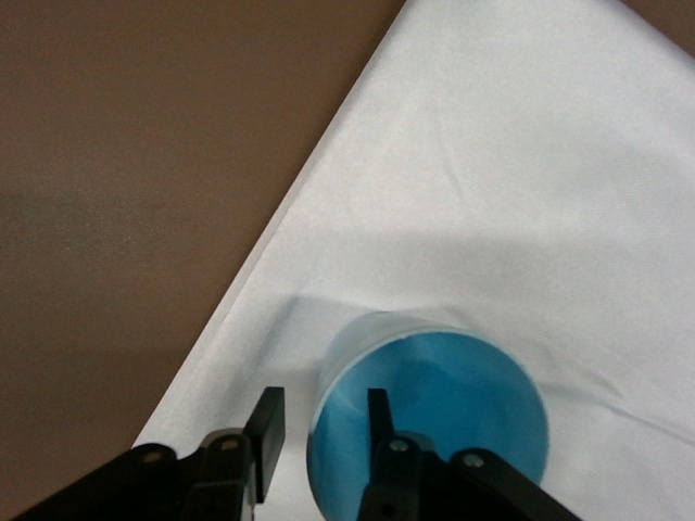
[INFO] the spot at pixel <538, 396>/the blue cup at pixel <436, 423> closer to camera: spot at pixel <538, 396>
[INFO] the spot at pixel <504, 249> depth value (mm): 216
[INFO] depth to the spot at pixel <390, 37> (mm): 201
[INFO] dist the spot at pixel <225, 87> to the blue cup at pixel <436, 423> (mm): 182
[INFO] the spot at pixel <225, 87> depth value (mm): 195
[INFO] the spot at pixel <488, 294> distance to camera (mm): 217
